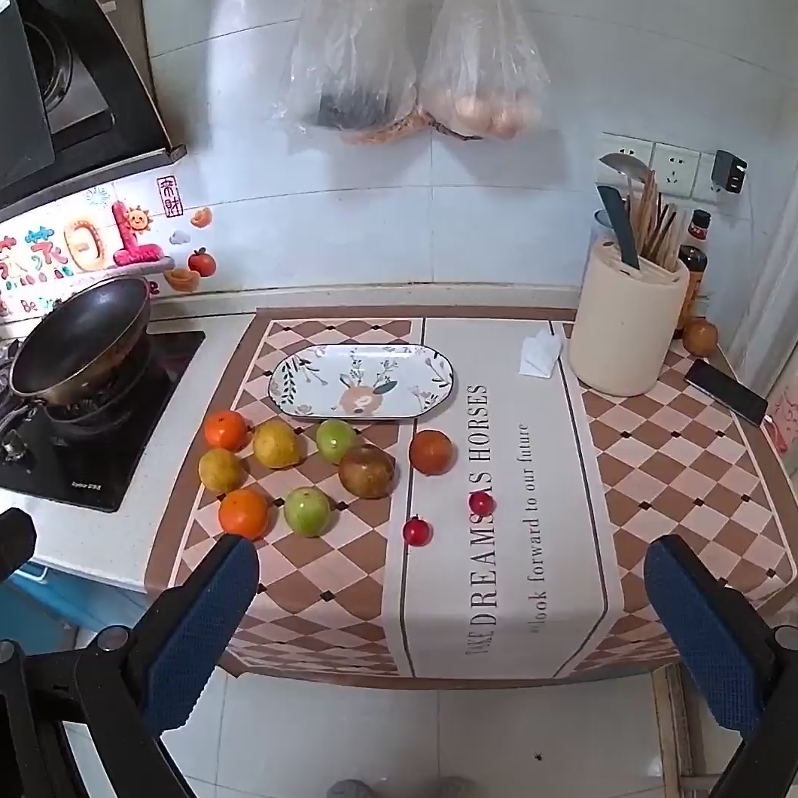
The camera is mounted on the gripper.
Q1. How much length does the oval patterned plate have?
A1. Around 280 millimetres, longest side.

